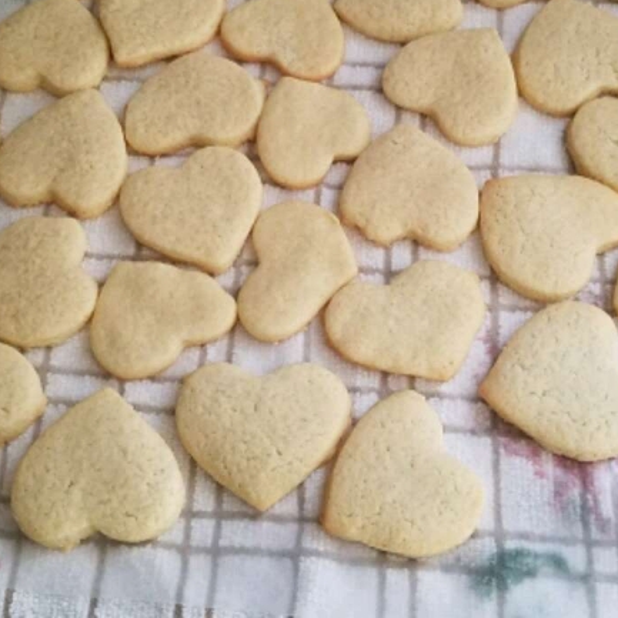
Would you mind estimating how wide the sugar cookie at (261, 426) is? 6.6 cm.
Ignore everything else; how wide is the pale baked cookie at (97, 477)? 6.3 cm.
Estimate depth: the pale baked cookie at (97, 477). 63.8 cm.
How far is the sugar cookie at (261, 426) from where the picture was taken? 64.6 cm.
